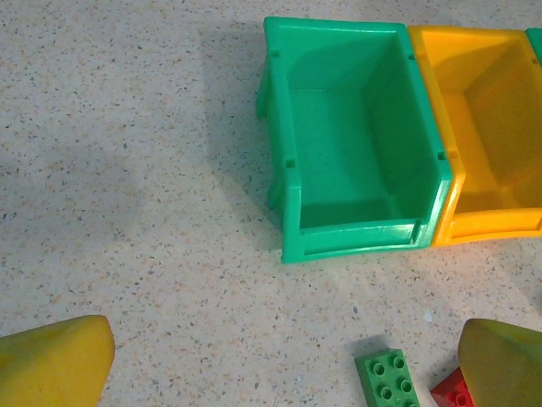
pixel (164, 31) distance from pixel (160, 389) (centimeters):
32
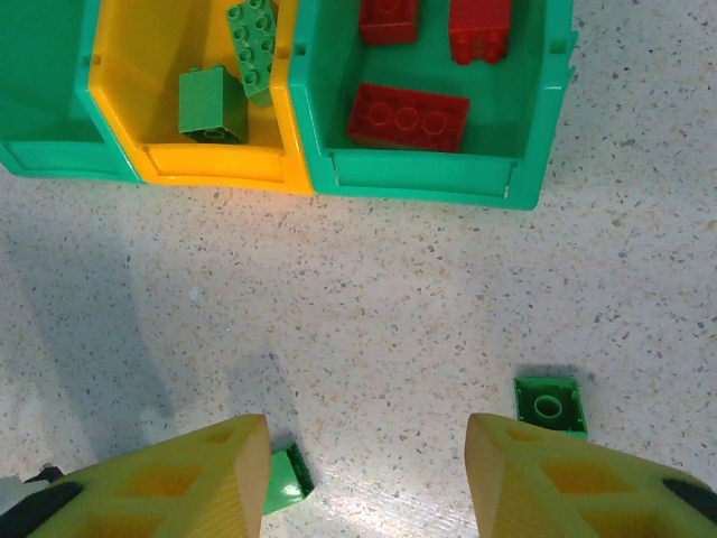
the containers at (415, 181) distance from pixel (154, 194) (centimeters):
20
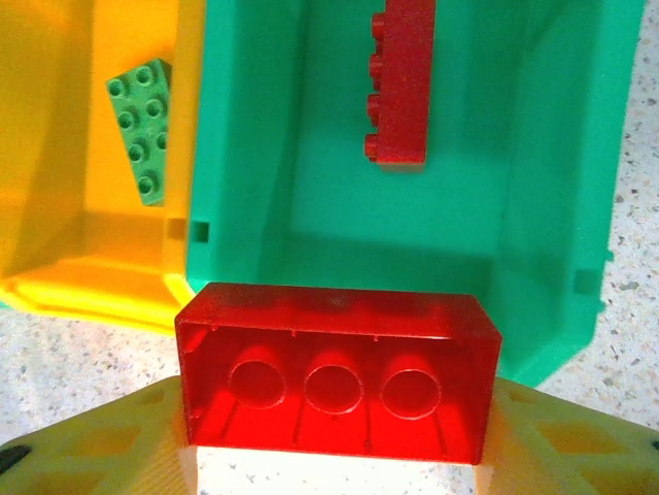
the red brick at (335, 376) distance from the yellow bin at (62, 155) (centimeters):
20
